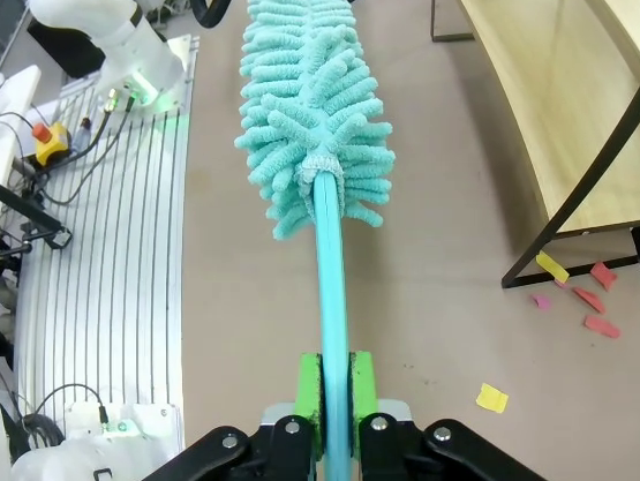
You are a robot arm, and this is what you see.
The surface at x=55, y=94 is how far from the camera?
79.2 inches
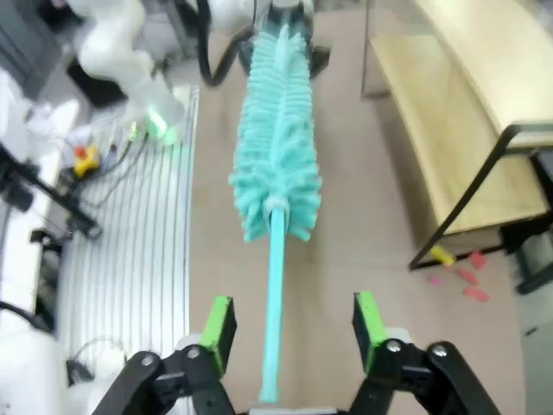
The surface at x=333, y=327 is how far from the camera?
19.2 inches
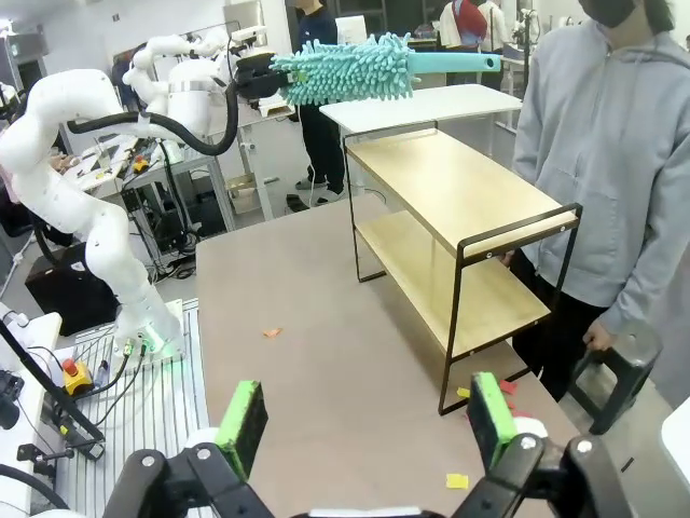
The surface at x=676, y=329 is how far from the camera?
59.6 inches
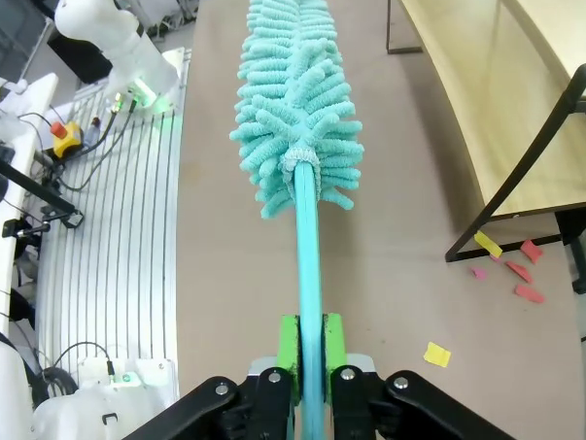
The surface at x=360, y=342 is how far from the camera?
17.3 inches
